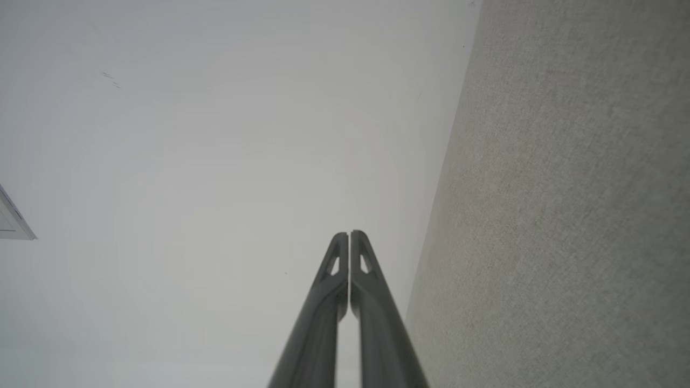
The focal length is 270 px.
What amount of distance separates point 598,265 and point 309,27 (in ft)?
1.406

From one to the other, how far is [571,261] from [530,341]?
0.076m

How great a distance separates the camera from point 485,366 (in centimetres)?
25.3

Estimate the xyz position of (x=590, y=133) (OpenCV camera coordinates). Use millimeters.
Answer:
(141, -34, 146)

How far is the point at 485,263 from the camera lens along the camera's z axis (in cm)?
25.6

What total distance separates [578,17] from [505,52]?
8.2 centimetres

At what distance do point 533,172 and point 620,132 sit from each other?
0.217 ft

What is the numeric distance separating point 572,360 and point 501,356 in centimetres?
8.0

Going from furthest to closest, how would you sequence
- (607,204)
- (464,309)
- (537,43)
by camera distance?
1. (464,309)
2. (537,43)
3. (607,204)

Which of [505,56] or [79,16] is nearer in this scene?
[505,56]

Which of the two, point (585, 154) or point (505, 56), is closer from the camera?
point (585, 154)

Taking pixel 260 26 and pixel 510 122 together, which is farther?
pixel 260 26

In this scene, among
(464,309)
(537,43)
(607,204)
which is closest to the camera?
(607,204)

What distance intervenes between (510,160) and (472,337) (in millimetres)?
187

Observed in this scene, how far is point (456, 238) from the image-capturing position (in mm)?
328

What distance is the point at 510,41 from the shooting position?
0.227 meters

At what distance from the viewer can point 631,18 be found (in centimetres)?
12.0

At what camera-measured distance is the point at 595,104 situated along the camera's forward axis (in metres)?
0.143

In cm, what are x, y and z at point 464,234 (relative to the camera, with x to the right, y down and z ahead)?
(13.9, 4.6, 30.4)

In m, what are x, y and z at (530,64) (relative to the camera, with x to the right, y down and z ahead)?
(0.143, -0.098, 0.198)

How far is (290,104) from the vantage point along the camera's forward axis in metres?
0.427

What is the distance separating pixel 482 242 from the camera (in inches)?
10.35

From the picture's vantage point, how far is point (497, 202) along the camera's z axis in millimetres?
239
